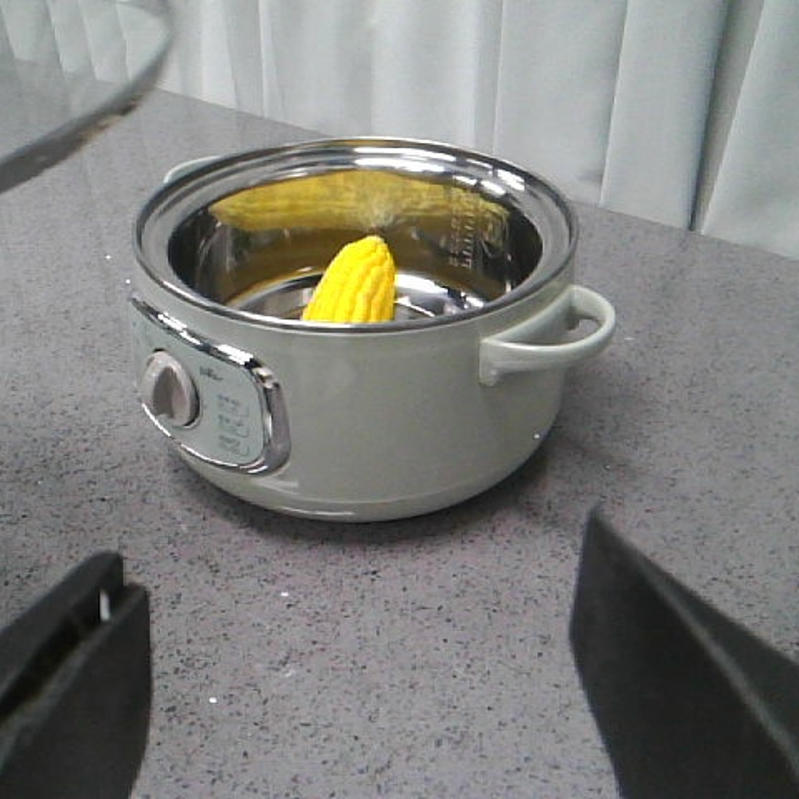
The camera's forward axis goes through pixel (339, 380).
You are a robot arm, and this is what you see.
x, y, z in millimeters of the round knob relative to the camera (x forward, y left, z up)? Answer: (402, 84, -6)
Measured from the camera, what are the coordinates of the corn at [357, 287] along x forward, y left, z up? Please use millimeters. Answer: (474, -10, 54)
